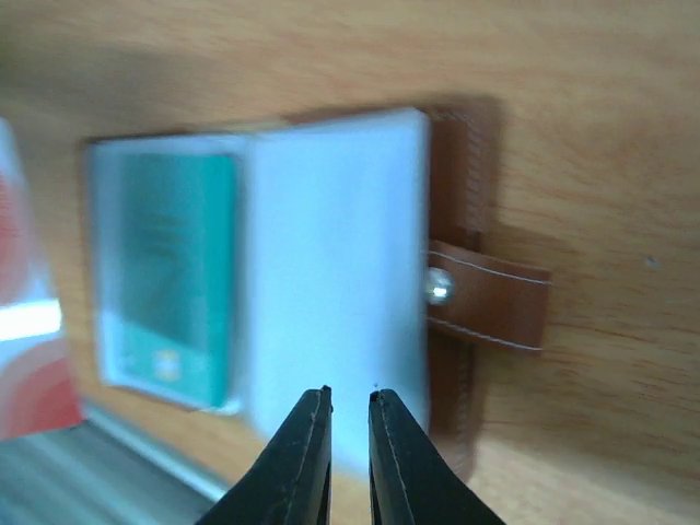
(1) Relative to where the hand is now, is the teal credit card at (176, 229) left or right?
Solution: left
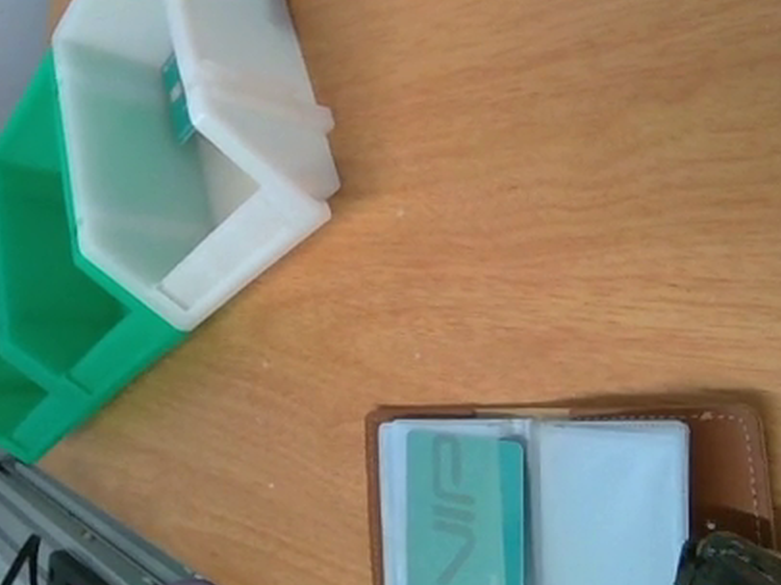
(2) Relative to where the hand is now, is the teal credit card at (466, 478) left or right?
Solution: right
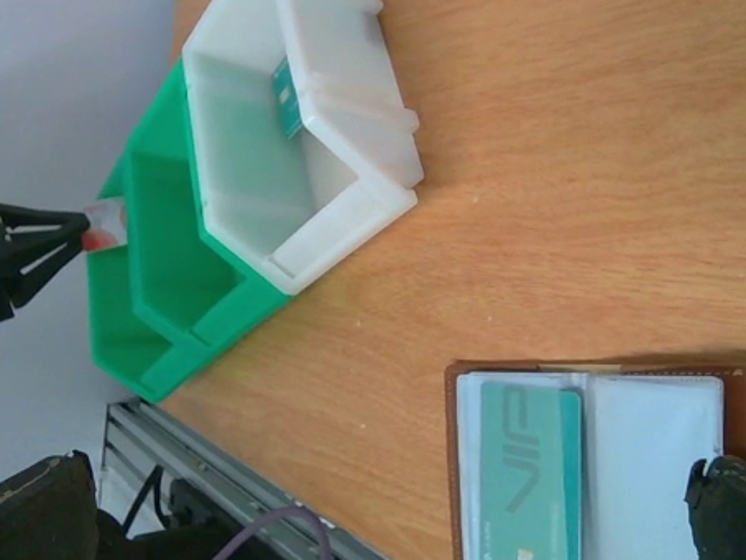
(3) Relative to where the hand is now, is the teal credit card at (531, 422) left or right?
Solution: right
